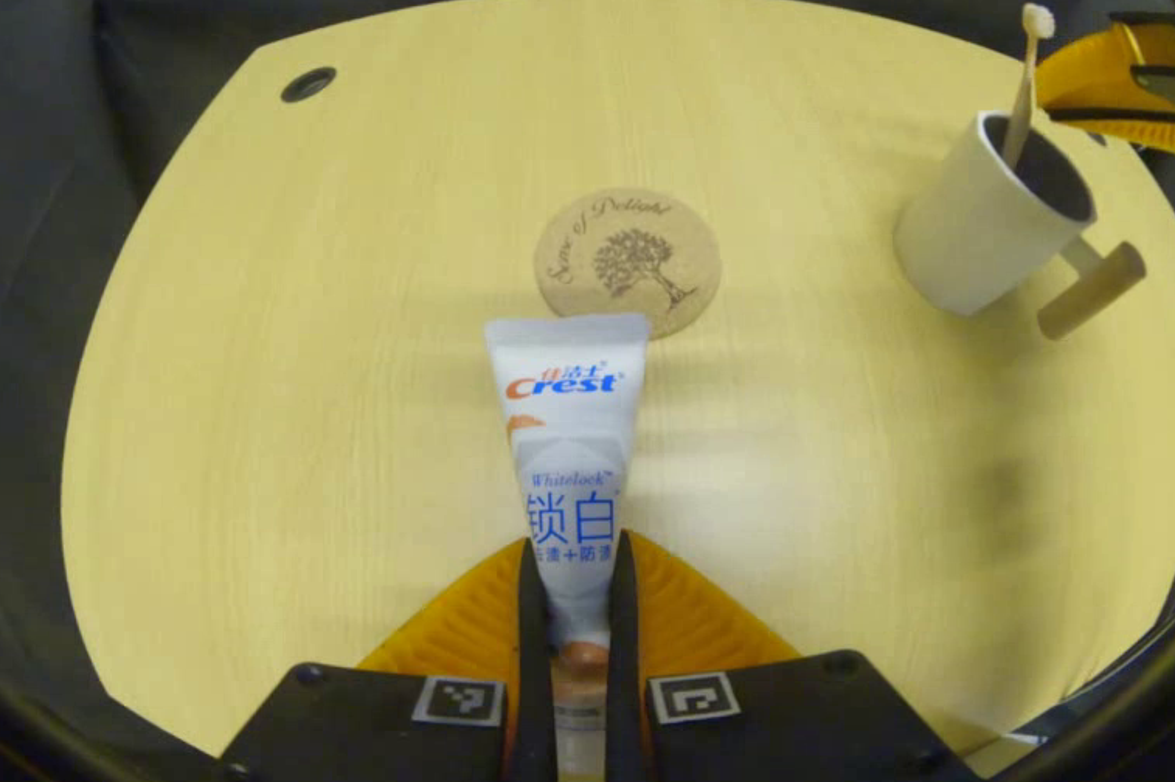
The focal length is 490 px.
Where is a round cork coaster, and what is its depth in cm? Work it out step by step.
Pixel: (629, 261)
Opposite edges: (542, 237), (718, 279)
Apparent size = √((718 − 542)² + (279 − 237)²) = 181 px
Physical size ≈ 9.8 cm
Depth = focal length × physical size ÷ apparent size = 490 × 9.8 ÷ 181 = 26.5 cm
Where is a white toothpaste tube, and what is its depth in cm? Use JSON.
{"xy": [567, 362], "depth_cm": 11.3}
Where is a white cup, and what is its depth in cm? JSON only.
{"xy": [987, 222], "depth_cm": 16.4}
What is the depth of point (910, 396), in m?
0.214
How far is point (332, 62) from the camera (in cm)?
38.1
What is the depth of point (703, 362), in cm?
23.1
